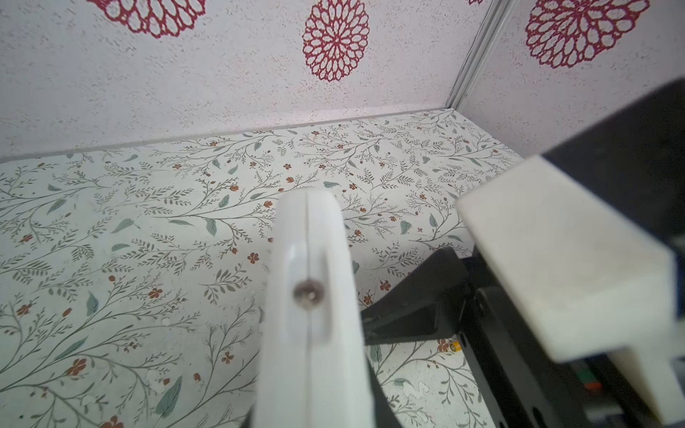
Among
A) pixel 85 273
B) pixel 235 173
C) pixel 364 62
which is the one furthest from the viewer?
pixel 364 62

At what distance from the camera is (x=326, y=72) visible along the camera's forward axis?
605 mm

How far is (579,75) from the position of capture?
0.544 meters

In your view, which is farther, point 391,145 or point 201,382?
point 391,145

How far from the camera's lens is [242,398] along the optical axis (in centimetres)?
25.1

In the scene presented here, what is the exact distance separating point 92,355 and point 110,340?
18 mm

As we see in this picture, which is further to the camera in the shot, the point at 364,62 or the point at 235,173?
the point at 364,62

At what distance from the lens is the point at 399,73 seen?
2.243 feet

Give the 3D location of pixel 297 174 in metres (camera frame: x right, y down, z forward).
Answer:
(-0.052, -0.071, 0.490)

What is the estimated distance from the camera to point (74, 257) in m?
0.329

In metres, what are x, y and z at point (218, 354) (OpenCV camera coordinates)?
(-0.118, 0.153, 0.274)

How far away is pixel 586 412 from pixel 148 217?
47.9 centimetres

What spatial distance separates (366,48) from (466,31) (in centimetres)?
31.6

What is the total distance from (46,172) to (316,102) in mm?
561

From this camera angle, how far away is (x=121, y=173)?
1.443 feet

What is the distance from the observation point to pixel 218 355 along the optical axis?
0.897 ft

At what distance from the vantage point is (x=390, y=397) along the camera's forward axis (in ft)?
0.868
